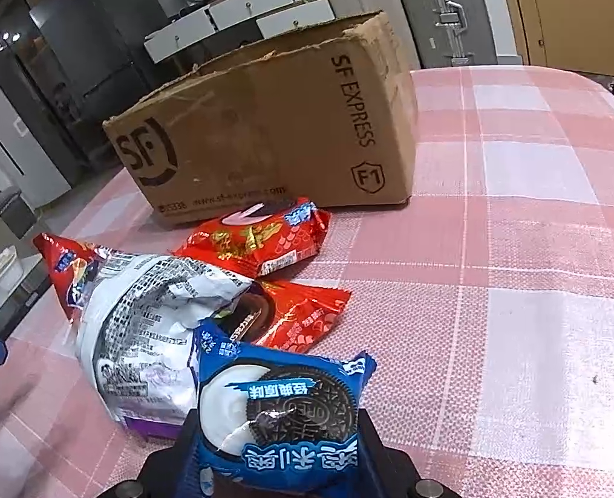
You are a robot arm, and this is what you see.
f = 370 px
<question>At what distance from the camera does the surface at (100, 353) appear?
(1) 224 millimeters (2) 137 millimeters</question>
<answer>(2)</answer>
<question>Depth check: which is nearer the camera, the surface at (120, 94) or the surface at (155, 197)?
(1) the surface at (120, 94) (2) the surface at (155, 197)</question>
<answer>(2)</answer>
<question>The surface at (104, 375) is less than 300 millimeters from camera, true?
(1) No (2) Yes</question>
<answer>(2)</answer>
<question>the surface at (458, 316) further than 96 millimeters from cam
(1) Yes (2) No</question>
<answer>(1)</answer>
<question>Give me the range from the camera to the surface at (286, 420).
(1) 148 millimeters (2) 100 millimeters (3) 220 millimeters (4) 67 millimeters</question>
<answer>(2)</answer>
